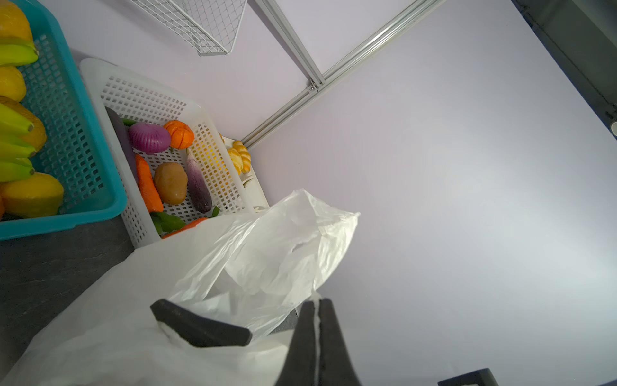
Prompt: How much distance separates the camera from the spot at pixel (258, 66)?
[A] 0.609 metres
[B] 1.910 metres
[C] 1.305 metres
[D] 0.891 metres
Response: [A] 0.609 metres

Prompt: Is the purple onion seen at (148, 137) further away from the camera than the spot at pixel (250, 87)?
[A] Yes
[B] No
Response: [B] No

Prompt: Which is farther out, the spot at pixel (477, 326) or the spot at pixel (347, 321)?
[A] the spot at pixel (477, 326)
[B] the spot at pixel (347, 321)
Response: [B] the spot at pixel (347, 321)

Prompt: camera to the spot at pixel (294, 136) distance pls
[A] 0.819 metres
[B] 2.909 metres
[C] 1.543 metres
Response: [A] 0.819 metres

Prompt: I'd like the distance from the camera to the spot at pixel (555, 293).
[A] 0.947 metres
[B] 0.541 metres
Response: [B] 0.541 metres

